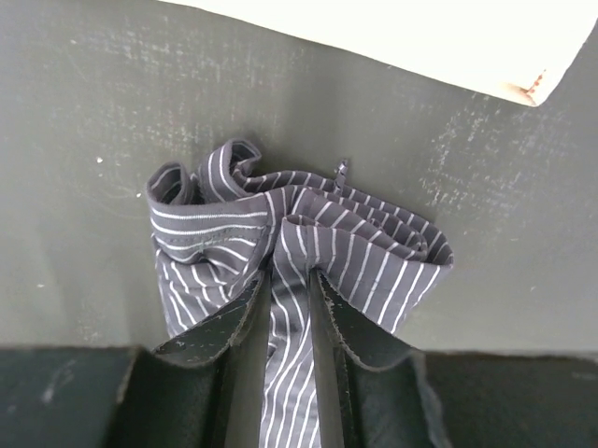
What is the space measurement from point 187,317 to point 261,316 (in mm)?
69

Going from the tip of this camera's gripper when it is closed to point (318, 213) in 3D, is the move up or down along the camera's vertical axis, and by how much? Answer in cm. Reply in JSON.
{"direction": "up", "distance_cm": 2.5}

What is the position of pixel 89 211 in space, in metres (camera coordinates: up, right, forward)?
(0.007, -0.098, 0.170)

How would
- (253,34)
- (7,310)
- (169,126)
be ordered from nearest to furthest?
(253,34) < (169,126) < (7,310)

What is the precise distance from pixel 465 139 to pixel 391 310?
0.224 ft

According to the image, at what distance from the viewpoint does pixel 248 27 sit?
0.123m

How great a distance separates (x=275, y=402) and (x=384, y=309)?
0.257ft

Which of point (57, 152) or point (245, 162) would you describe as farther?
point (57, 152)

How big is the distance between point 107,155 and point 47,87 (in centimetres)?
3.3

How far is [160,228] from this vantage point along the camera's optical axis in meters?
0.123

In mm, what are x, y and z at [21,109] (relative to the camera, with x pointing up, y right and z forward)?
(49, -115, 150)

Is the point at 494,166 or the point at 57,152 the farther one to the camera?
the point at 57,152

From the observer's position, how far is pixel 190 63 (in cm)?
13.2

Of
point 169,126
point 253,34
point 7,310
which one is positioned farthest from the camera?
point 7,310

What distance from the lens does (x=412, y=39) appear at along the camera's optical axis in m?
0.113

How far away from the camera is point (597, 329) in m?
0.159

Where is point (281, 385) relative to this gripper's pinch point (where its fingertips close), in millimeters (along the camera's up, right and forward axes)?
(-53, -4, 21)

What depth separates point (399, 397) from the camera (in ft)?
0.110

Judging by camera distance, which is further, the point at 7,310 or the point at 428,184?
the point at 7,310

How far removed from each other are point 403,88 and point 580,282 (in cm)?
11.0

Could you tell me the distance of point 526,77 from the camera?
0.360 ft

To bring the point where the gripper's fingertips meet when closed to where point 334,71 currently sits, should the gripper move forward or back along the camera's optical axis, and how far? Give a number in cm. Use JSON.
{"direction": "back", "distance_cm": 2.3}

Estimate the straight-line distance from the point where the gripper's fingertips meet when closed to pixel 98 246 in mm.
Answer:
100

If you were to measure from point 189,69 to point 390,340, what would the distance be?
0.376 feet

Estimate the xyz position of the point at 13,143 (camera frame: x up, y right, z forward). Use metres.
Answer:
(0.037, -0.125, 0.159)

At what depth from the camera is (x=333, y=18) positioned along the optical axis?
0.115m

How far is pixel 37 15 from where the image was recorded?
0.132 m
